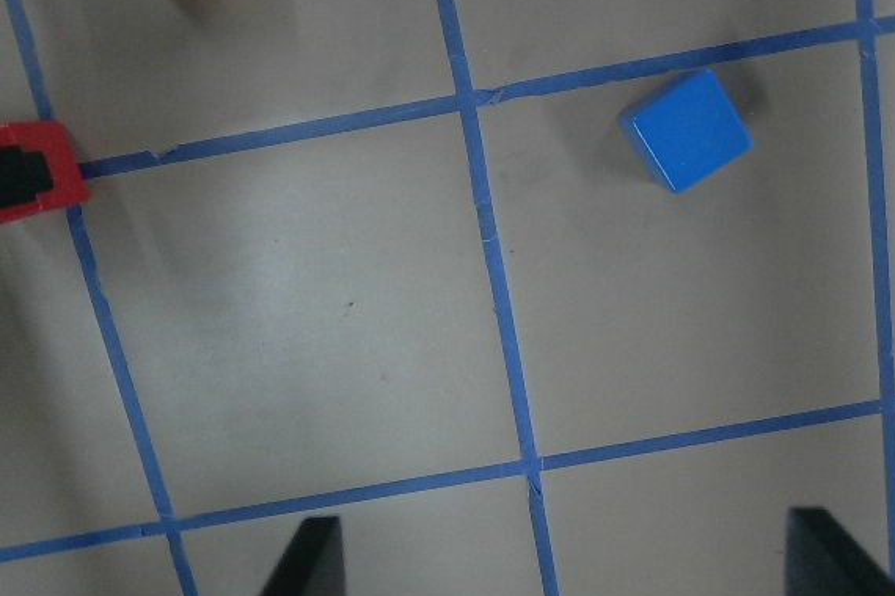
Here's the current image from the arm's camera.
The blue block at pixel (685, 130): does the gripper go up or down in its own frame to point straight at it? up
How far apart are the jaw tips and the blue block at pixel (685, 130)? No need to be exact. 27 cm
